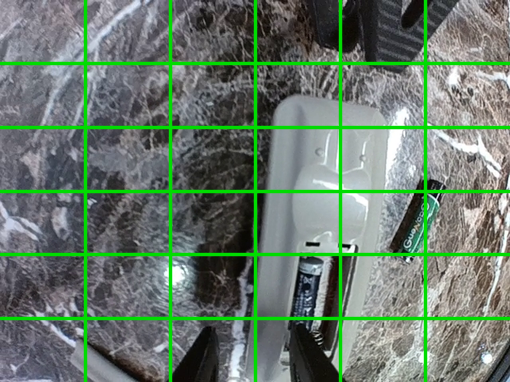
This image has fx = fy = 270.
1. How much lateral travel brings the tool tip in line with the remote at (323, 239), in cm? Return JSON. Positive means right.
{"right_cm": 2.5}
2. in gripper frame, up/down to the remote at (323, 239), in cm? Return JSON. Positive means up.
{"up_cm": 3.2}
